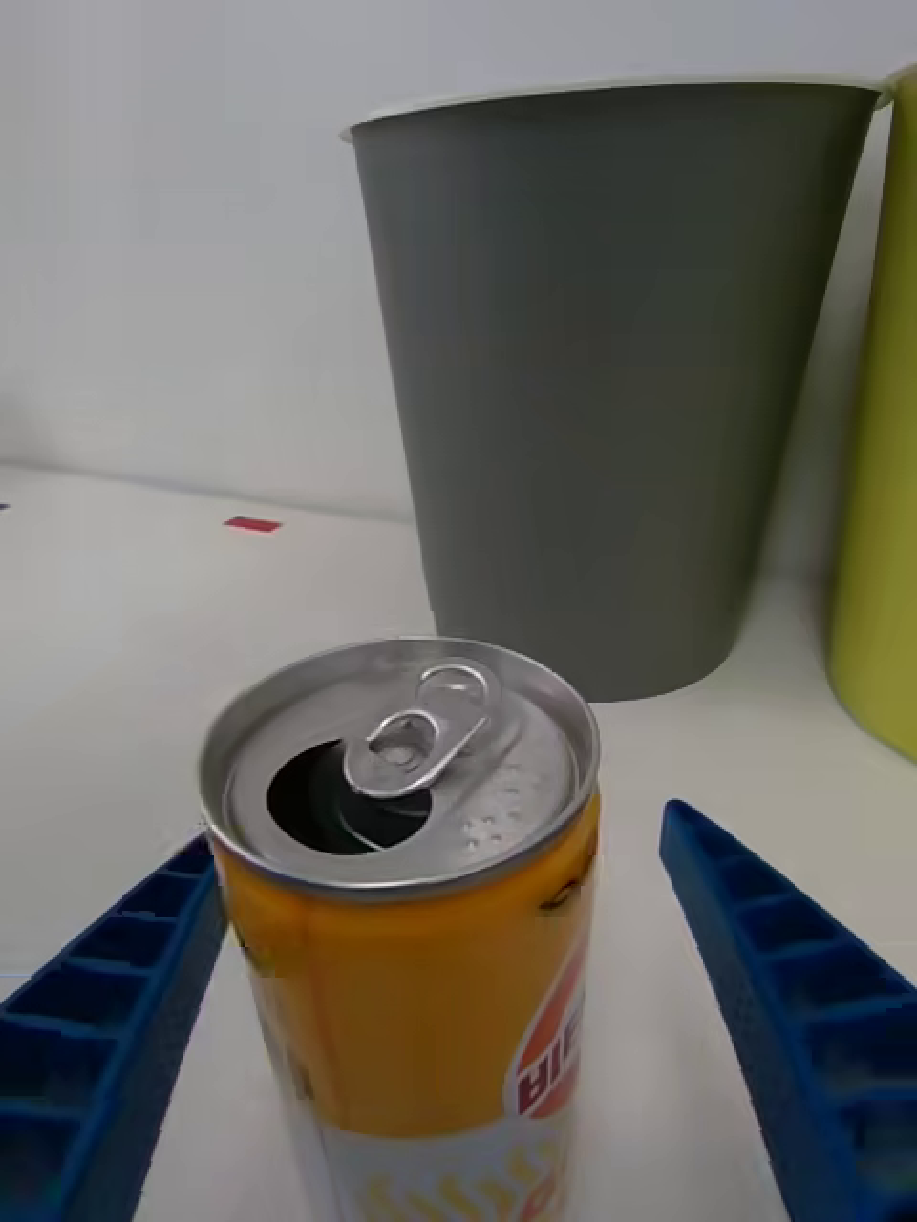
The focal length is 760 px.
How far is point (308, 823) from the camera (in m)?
0.090
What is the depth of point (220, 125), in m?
0.479
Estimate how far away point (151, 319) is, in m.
0.574
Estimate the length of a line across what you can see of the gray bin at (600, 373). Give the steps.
True size ≈ 23.0 cm
Edge pixels: (611, 86), (670, 690)
Size in the image = sqrt((670 - 611)^2 + (690 - 86)^2) = 607 px
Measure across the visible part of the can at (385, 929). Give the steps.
True size ≈ 4.5 cm
Edge pixels: (234, 929), (591, 929)
Size in the image = 591 - 234 = 357 px
